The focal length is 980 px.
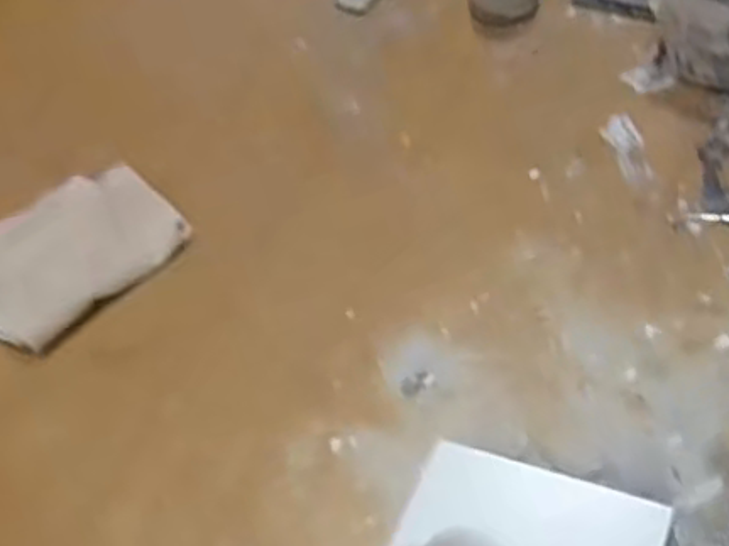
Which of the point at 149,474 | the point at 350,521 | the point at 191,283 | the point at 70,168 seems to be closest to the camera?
the point at 350,521

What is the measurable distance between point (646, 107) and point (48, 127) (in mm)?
484

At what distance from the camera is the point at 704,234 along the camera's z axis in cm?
70.5

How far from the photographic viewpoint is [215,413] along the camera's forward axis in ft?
2.29

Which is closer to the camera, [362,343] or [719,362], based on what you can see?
[719,362]

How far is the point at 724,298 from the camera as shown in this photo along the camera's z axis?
664 millimetres

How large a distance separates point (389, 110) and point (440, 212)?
129 mm

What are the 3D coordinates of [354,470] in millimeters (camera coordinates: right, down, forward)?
(-4, 128, 641)

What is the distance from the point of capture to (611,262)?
703 millimetres

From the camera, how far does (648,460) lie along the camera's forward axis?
602mm

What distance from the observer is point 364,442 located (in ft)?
2.14

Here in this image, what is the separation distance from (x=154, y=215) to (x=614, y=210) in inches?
13.83

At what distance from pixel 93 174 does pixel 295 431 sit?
29.4 cm

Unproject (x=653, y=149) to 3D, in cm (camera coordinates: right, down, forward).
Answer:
(23.2, -10.1, 76.4)

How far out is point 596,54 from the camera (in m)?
0.85

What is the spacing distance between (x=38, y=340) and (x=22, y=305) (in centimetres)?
3.4

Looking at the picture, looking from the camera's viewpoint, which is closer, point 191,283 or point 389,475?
point 389,475

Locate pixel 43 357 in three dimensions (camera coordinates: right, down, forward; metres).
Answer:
(-0.216, 0.061, 0.749)

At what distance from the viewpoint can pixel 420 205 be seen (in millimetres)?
777

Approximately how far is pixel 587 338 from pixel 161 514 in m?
0.30

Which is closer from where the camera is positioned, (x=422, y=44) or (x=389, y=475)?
(x=389, y=475)

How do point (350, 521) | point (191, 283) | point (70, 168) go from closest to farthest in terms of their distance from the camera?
point (350, 521)
point (191, 283)
point (70, 168)

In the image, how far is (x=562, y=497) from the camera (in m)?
0.53
